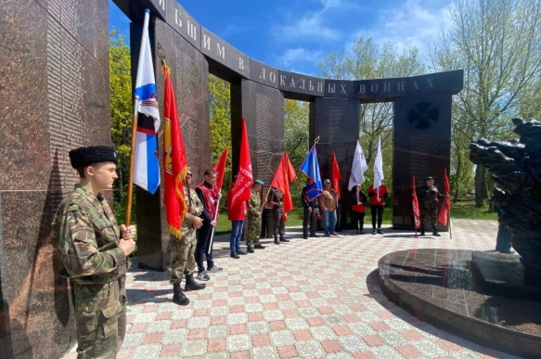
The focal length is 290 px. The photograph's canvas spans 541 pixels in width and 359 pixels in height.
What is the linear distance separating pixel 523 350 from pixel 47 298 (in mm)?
4336

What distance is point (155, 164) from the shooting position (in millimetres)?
3374

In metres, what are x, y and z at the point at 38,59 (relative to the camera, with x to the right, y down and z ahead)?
(-2.03, -1.05, 2.44)

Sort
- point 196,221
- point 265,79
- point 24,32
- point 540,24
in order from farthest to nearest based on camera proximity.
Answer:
point 540,24 → point 265,79 → point 196,221 → point 24,32

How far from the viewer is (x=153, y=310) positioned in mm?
3733

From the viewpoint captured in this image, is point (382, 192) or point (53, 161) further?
point (382, 192)

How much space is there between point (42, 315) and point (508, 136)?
19.8 meters

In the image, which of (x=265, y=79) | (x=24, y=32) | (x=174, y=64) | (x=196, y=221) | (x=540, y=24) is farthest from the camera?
(x=540, y=24)

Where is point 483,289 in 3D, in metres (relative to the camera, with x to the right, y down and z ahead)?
(2.76, 1.42, 3.77)

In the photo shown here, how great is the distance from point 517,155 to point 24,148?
5570 mm

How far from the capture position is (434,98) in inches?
389

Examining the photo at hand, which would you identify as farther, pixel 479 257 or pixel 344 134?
pixel 344 134

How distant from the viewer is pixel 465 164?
79.8ft

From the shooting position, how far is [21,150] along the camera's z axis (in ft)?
7.35

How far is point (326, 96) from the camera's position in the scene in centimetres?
1042

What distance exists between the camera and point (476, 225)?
461 inches

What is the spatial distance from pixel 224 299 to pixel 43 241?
7.91ft

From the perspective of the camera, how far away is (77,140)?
9.96 feet

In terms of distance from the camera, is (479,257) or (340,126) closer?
(479,257)

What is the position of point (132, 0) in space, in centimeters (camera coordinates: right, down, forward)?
(-252, -327, 513)

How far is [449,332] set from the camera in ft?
10.5

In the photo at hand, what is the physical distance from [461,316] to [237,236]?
4.48m

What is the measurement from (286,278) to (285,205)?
3087 mm
